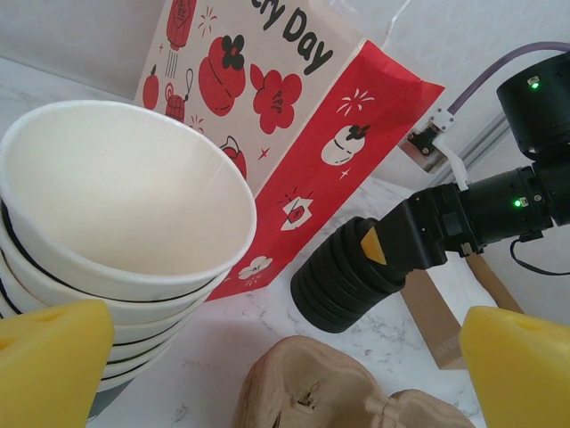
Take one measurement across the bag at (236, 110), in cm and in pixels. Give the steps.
Actual size ≈ 23.0 cm
Opposite edges: (155, 36), (340, 205)
Apparent size = √((340 - 155)² + (205 - 36)²) = 251 px
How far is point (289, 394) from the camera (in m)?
0.272
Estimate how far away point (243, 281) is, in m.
0.341
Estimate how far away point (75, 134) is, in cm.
13.5
